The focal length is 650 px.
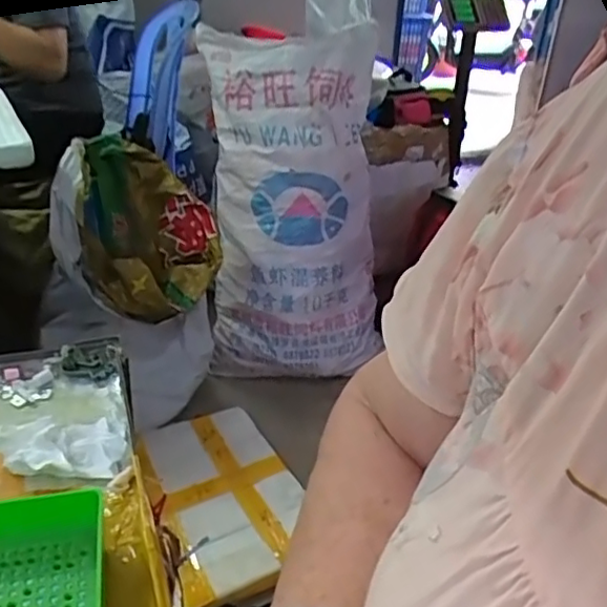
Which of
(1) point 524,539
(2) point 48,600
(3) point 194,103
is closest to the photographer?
(1) point 524,539

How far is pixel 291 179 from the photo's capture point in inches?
54.04

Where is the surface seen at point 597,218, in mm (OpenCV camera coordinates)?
(98, -28, 217)

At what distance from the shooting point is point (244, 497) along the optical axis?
1285mm

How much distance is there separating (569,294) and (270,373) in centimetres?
145.7

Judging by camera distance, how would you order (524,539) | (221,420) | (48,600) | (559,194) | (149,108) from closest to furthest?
(524,539), (559,194), (48,600), (221,420), (149,108)

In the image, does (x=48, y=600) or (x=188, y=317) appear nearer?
(x=48, y=600)

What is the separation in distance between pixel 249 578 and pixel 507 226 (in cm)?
103.1

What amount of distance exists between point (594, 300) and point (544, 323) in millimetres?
20

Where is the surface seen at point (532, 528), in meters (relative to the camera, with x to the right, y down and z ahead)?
(0.068, 0.067, 0.192)

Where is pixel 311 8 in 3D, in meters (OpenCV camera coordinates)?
(0.018, -0.672, 1.483)

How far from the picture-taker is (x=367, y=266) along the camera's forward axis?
158.8cm

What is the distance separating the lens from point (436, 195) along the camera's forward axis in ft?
6.378

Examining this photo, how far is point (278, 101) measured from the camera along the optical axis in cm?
132.6

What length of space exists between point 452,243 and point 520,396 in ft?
0.288

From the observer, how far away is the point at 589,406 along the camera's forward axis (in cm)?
19.5

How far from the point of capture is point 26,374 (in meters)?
0.516

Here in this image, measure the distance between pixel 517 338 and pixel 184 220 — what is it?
1179 millimetres

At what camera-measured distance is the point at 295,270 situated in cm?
146.1

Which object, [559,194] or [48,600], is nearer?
[559,194]

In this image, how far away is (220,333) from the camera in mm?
1655

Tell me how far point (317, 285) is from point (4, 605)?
1.174m

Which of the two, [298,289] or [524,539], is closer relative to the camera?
[524,539]
